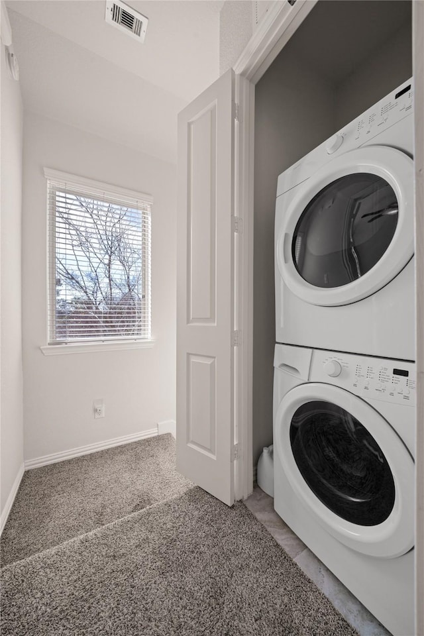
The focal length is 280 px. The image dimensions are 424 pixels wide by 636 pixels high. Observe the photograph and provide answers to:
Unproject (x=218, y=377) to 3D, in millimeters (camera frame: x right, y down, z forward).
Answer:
(33, 313, 1477)

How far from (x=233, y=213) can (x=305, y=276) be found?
1.78 feet

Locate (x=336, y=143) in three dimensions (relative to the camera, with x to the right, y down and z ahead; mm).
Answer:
(446, -624, 1011)

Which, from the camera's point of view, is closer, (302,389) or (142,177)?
(302,389)

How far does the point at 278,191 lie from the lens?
1338mm

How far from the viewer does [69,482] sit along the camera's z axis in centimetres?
190

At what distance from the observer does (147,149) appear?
8.48ft

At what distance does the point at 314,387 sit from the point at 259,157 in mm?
1346

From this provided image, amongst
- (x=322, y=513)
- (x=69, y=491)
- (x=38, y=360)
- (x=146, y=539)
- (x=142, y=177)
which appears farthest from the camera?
(x=142, y=177)

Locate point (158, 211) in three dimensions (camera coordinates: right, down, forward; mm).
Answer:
(-517, -1017, 2705)

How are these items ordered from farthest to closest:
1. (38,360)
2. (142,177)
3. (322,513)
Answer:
(142,177) > (38,360) > (322,513)

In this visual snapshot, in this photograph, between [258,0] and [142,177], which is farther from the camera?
[142,177]

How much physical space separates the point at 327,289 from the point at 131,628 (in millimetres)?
1252

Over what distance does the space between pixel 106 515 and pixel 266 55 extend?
8.22 feet

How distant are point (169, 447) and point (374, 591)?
181 cm

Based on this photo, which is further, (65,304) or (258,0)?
(65,304)

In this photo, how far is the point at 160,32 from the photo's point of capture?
1616mm

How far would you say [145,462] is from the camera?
84.6 inches

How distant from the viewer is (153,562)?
1086 mm

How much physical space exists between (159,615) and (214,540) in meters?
0.34

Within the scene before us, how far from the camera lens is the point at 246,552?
3.71 ft

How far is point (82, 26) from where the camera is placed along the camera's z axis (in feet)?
5.12

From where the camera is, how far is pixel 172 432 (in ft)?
9.00
